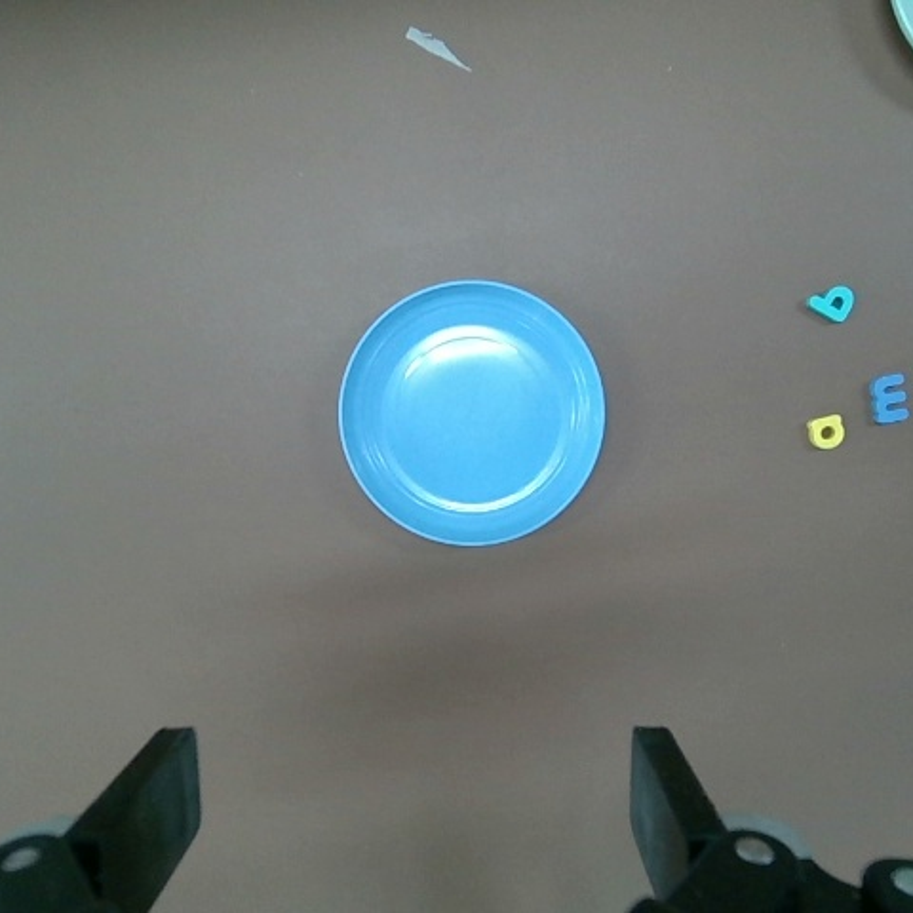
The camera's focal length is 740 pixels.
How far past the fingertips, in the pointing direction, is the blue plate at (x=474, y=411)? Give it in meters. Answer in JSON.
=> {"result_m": 0.409}
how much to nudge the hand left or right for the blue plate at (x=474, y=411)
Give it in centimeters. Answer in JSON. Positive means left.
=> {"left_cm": -1.9}
